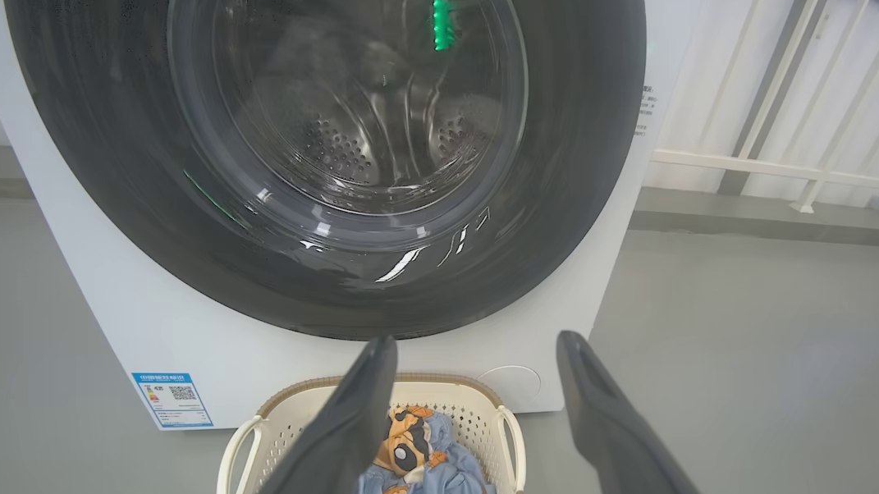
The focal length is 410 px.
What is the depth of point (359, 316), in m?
0.432
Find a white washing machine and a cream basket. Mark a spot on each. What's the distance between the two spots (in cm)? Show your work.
White washing machine: at (333, 164), depth ≈ 41.8 cm
Cream basket: at (457, 395), depth ≈ 52.8 cm
Difference across the image ≈ 29.6 cm
Depth difference = 52.8 − 41.8 = 11.0 cm
Straight-line distance = √(difference across the image² + depth difference²) = √(29.6² + 11.0²) = 31.6 cm
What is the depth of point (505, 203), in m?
0.412
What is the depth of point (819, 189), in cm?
145.2
